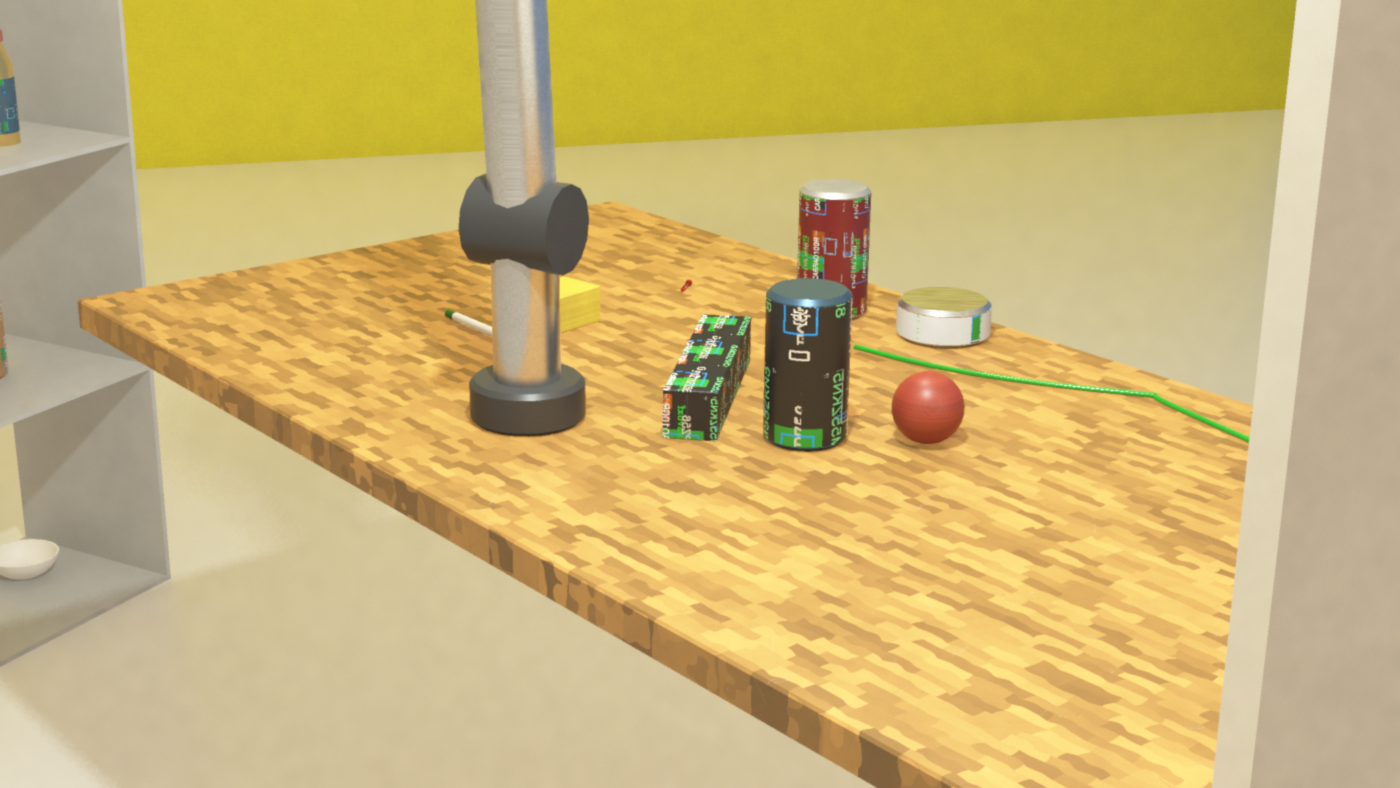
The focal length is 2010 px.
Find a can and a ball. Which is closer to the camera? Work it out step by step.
Can: at (836, 235), depth ≈ 183.1 cm
Ball: at (928, 407), depth ≈ 153.3 cm
Compare the depths: 153.3 < 183.1
Closer: ball
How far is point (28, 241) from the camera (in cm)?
271.1
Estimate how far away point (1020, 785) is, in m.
1.081
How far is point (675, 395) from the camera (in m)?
1.559
